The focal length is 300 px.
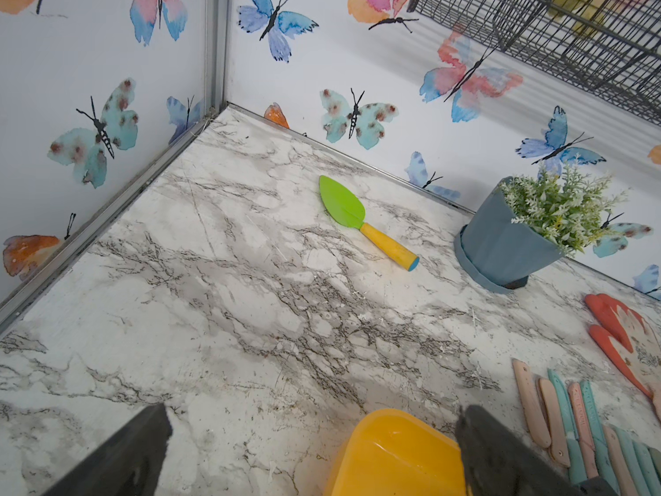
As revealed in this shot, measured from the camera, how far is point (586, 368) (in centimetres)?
48.3

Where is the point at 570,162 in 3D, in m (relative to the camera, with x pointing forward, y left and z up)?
(0.563, -0.421, 0.143)

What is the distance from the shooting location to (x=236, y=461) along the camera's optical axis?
0.263 metres

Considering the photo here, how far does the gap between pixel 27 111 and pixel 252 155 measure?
28.7 centimetres

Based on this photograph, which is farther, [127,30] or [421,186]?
[421,186]

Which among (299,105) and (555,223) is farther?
(299,105)

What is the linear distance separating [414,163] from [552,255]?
0.287 m

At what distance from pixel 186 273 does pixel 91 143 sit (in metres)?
0.202

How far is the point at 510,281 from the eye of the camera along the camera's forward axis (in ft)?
1.637

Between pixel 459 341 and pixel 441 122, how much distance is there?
1.187 feet

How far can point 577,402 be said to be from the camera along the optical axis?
16.83 inches

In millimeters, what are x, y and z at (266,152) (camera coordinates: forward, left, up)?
(525, 116, 160)

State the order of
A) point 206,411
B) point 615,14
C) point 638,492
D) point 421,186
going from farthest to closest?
point 421,186
point 615,14
point 638,492
point 206,411

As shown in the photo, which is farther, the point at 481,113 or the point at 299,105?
the point at 299,105

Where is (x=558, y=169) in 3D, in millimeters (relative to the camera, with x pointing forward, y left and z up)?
(574, -410, 134)

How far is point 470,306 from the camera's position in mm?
475

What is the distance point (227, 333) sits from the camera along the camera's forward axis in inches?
12.75

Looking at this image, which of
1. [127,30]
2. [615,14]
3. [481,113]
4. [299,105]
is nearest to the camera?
[127,30]

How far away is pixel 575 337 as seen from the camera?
0.517 meters

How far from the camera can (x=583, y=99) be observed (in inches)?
19.77

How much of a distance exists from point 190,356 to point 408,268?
304 millimetres

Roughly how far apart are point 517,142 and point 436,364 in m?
0.408

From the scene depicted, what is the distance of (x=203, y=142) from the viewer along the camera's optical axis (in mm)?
485
